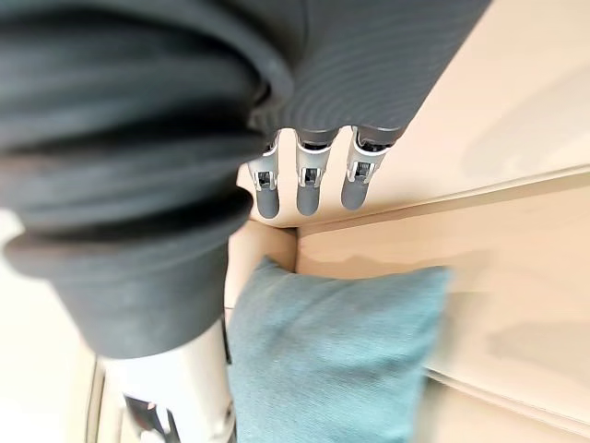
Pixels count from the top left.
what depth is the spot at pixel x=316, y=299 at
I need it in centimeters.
approximately 33.9 centimeters
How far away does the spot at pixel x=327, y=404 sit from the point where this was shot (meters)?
approximately 0.278 meters
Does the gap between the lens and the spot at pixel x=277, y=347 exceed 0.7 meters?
no
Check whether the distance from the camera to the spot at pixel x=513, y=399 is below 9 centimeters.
no
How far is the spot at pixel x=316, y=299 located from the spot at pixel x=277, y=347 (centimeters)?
approximately 7.8 centimeters
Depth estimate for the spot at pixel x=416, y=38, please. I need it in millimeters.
approximately 57 millimeters
